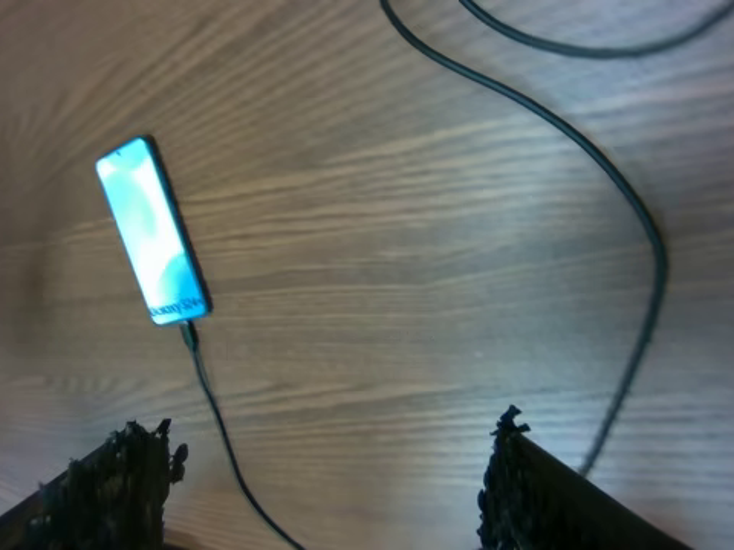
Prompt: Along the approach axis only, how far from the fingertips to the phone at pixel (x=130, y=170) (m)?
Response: about 0.344 m

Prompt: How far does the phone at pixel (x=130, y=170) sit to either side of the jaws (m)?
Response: left: 0.173 m

